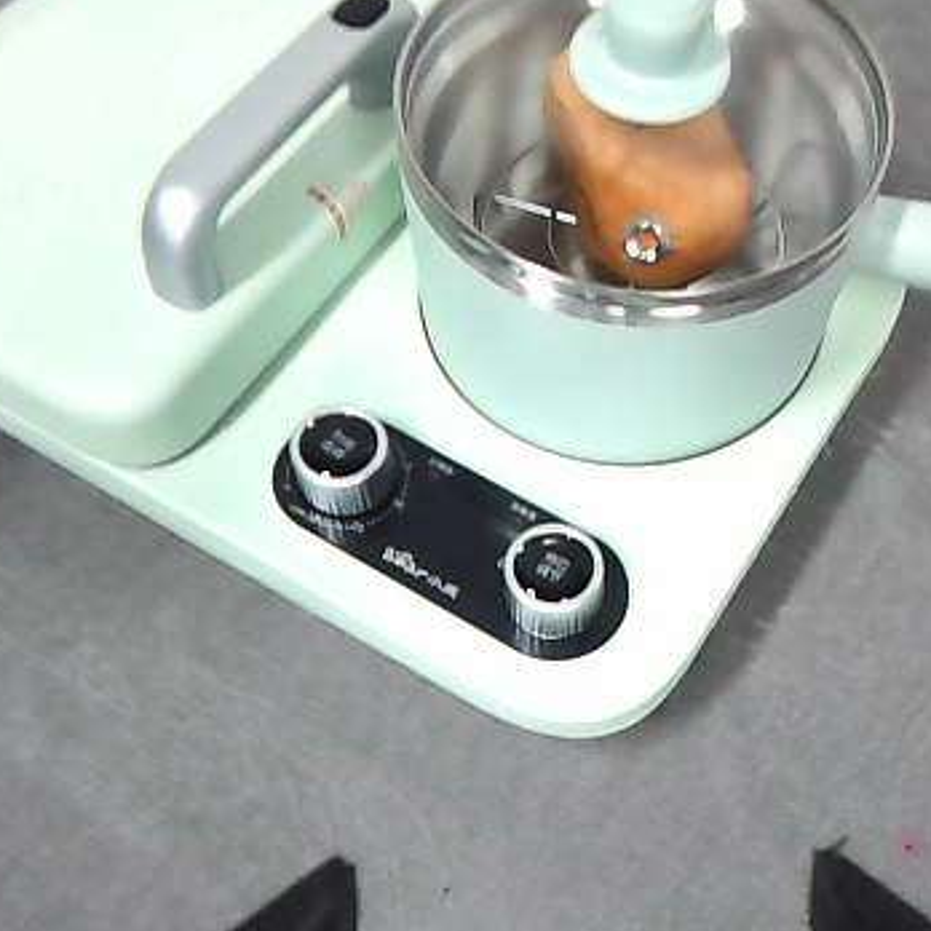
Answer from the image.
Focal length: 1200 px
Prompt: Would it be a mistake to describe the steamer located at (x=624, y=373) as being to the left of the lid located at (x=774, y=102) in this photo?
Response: no

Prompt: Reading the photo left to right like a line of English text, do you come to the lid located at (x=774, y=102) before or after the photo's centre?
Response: after

